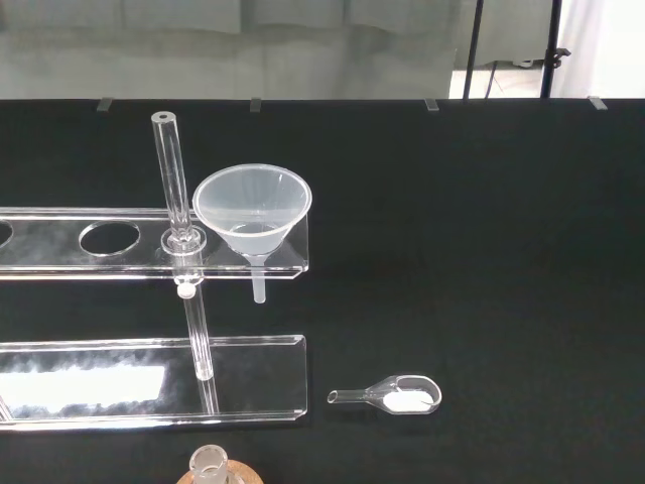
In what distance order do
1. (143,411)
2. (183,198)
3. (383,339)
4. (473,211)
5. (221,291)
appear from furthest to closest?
(473,211) > (221,291) > (383,339) > (143,411) > (183,198)

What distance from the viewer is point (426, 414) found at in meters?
0.572

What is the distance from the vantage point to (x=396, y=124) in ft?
3.217

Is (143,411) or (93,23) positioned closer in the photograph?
(143,411)

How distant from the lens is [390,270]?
0.722m

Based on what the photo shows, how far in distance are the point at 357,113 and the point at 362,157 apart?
133mm

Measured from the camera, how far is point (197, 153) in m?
0.905

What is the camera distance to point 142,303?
2.217 feet

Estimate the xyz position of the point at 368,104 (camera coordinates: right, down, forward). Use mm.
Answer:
(72, -233, 1031)

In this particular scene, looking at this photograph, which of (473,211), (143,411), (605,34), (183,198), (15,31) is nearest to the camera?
(183,198)

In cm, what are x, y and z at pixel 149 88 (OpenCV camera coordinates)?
(-35.4, -31.3, 124.9)

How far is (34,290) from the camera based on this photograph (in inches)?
27.02

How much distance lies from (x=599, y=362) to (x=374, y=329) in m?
0.227

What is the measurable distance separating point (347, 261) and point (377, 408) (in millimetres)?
206

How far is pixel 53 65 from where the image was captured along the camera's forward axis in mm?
1208

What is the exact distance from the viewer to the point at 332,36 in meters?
1.198

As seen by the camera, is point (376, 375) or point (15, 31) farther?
point (15, 31)

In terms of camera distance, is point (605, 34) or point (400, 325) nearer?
point (400, 325)

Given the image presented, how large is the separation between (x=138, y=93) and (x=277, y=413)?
0.890 meters

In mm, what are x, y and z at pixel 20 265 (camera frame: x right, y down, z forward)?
(-225, 17, 459)

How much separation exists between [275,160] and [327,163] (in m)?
0.075

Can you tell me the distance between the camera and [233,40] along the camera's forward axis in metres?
1.195

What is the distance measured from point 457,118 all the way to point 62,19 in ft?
2.455
